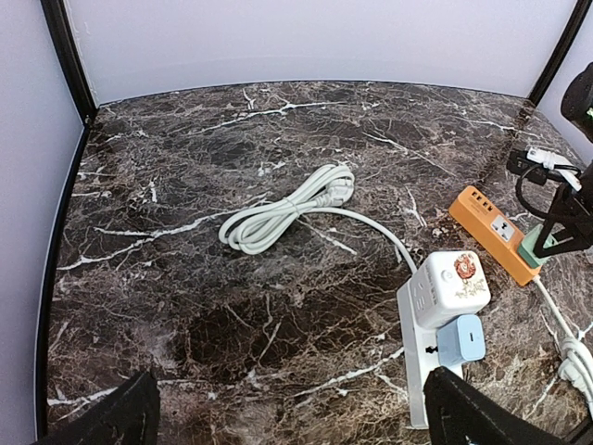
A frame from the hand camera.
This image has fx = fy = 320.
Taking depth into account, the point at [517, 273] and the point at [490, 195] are 5.9 in apart.
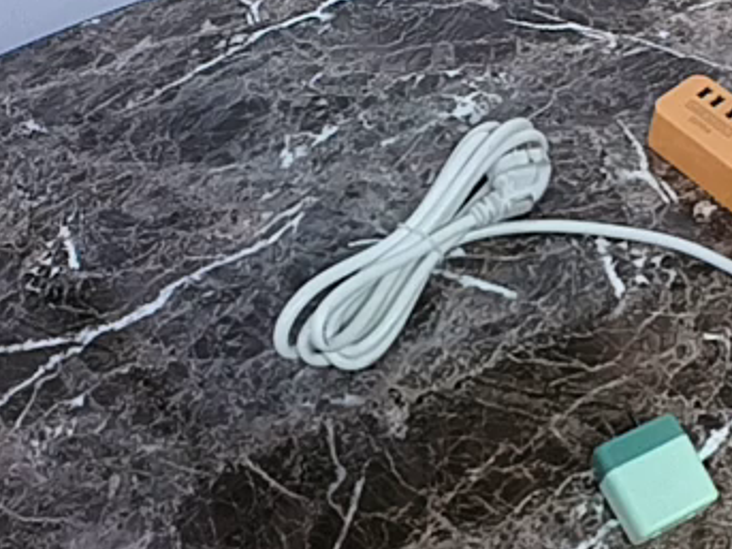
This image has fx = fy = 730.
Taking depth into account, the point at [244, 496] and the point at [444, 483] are 3.7 in apart.
